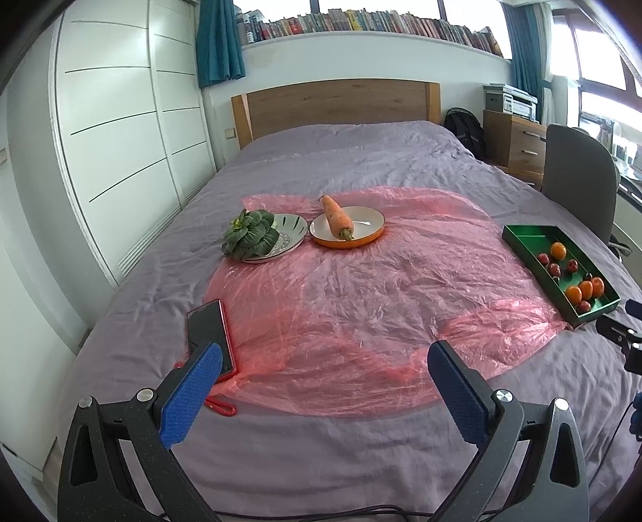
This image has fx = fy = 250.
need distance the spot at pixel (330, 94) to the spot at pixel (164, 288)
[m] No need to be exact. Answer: Approximately 1.65 m.
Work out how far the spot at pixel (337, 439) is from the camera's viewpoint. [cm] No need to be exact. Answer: Approximately 21 cm.
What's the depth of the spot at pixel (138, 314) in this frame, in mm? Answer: Approximately 398 mm.
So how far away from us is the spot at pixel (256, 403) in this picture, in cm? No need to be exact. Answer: Approximately 25 cm.
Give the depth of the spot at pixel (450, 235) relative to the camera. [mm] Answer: Approximately 464 mm.
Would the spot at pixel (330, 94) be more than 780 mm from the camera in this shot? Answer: Yes.
